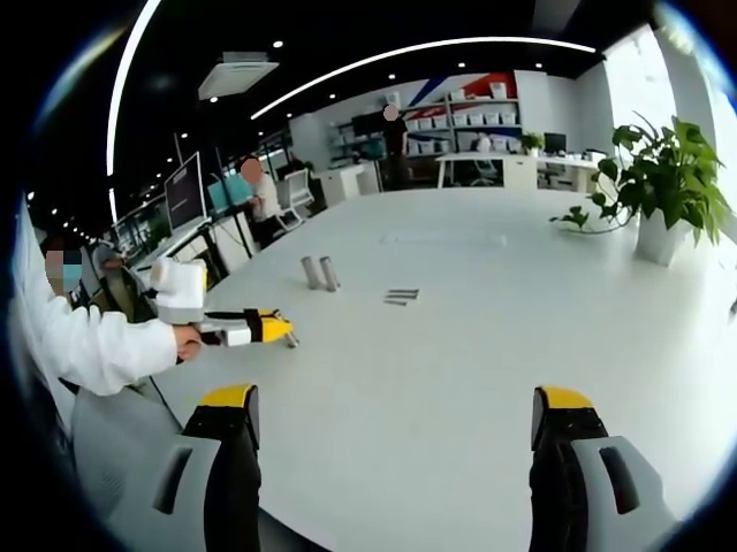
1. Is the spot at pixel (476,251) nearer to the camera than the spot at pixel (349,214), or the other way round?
It looks like the spot at pixel (476,251) is nearer.
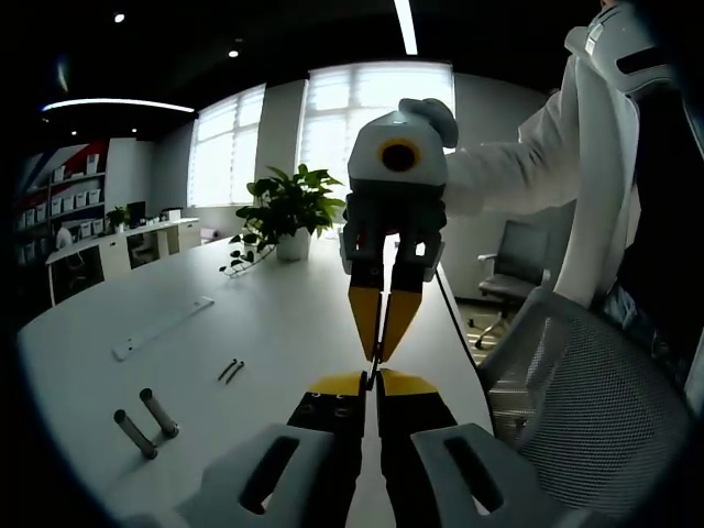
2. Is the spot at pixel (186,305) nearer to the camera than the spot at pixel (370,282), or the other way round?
It looks like the spot at pixel (370,282) is nearer.
